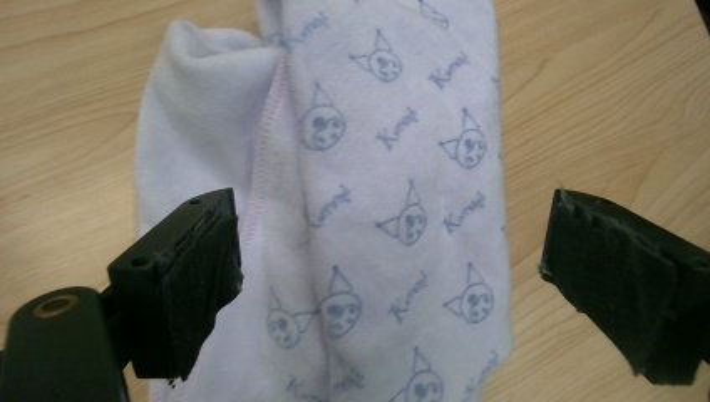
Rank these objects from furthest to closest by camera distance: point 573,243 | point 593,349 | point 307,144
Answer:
point 593,349 → point 307,144 → point 573,243

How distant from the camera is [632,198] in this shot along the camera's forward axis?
0.848 ft

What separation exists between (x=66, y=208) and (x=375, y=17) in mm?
180

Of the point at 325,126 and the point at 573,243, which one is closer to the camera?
the point at 573,243

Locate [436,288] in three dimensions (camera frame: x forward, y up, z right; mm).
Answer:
(179, -43, 40)

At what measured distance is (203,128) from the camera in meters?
0.18

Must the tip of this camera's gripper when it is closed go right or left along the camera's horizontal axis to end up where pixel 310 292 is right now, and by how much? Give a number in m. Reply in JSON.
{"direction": "left", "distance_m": 0.030}

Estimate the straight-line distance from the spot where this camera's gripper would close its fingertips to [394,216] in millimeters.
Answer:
50

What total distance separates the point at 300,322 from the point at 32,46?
0.621 feet

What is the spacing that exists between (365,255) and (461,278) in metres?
0.06

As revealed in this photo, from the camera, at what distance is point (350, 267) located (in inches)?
6.09

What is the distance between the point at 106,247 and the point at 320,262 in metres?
0.11

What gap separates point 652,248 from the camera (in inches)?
2.63

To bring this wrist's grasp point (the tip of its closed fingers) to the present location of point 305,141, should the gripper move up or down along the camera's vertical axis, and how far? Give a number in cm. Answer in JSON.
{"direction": "up", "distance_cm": 3.3}

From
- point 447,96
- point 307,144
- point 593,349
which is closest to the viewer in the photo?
point 307,144

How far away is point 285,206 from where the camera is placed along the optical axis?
173 mm

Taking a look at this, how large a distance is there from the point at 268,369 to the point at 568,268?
5.64 inches

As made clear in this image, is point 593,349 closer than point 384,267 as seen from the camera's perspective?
No

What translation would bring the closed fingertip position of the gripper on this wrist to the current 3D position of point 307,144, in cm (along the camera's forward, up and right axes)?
(4.0, 3.1, -3.0)

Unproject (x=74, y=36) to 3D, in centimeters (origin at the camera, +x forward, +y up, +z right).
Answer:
(18.3, 8.4, -14.3)

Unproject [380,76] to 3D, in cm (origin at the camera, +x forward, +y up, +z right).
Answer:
(17.5, 6.0, 1.2)

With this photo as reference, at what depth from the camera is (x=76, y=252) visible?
178 mm

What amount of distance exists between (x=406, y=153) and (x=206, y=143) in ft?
0.32

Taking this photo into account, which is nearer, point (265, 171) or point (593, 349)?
point (265, 171)

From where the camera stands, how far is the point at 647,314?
0.222 feet

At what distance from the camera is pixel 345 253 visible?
0.15m

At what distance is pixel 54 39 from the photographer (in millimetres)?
181
